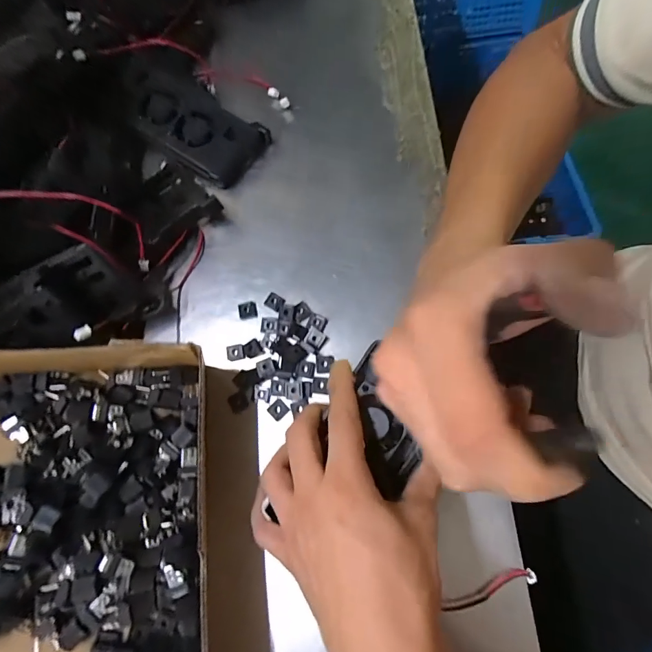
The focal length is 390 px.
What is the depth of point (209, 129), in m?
0.345
